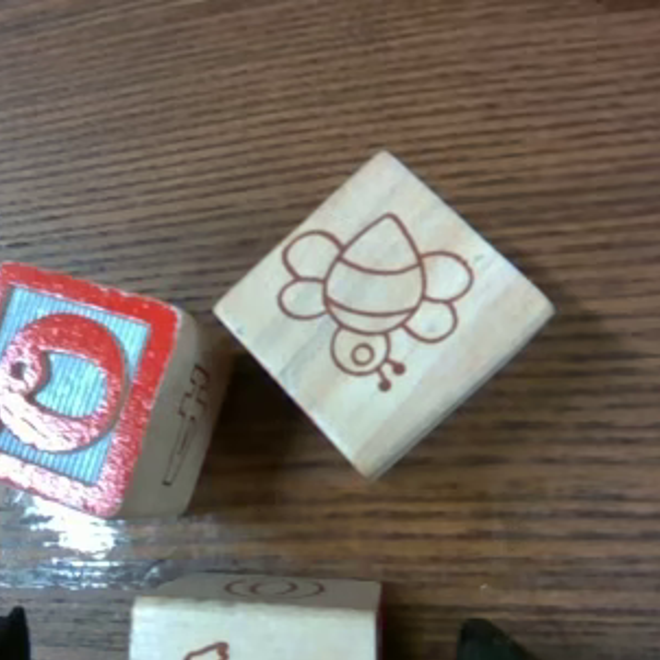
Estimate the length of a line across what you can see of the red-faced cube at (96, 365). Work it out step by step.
True size ≈ 2.9 cm
Edges: (52, 500), (121, 290)
Size in the image = √((121 − 52)² + (500 − 290)²) = 221 px
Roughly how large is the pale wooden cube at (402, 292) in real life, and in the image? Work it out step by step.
True size ≈ 3.0 cm
Edges: (290, 396), (472, 229)
Size in the image = √((472 − 290)² + (396 − 229)²) = 247 px
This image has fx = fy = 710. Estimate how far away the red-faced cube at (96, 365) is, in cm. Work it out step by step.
Distance = focal length × true size / size in the image = 710 × 2.9 / 221 = 9.3 cm
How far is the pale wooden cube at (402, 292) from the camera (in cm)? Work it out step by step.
Distance = focal length × true size / size in the image = 710 × 3.0 / 247 = 8.6 cm
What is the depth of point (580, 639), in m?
0.104
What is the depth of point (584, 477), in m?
0.107
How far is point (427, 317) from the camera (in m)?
0.086
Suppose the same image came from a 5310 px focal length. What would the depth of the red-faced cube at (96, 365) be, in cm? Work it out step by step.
Distance = focal length × true size / size in the image = 5310 × 2.9 / 221 = 69.7 cm
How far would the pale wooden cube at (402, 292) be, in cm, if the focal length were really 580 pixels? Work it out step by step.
Distance = focal length × true size / size in the image = 580 × 3.0 / 247 = 7.0 cm
